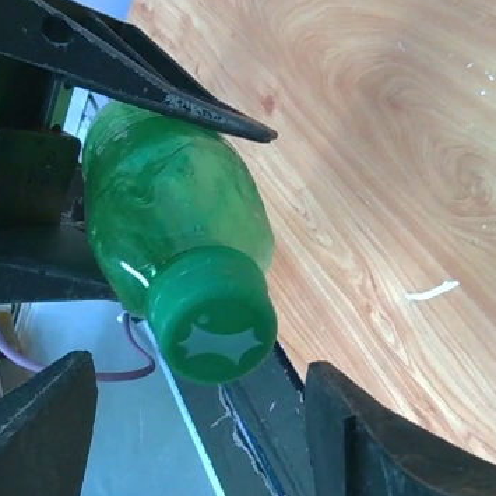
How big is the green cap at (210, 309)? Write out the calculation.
Actual span ≈ 3.3 cm
Edge pixels: (187, 251), (238, 377)
Span in pixels = √((238 - 187)² + (377 - 251)²) = 136 px
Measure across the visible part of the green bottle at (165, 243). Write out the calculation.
Actual span ≈ 5.2 cm
Edge pixels: (100, 265), (264, 210)
Span in pixels = √((264 - 100)² + (265 - 210)²) = 173 px
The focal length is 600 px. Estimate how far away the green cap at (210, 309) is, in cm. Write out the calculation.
Distance from the camera = focal length · actual span / span in pixels = 600 · 3.3 / 136 = 14.6 cm
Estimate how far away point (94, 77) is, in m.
0.184
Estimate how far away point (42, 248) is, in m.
0.220
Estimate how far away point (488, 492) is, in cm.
6.6
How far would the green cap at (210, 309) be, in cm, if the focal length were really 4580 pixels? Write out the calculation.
Distance from the camera = focal length · actual span / span in pixels = 4580 · 3.3 / 136 = 111.1 cm
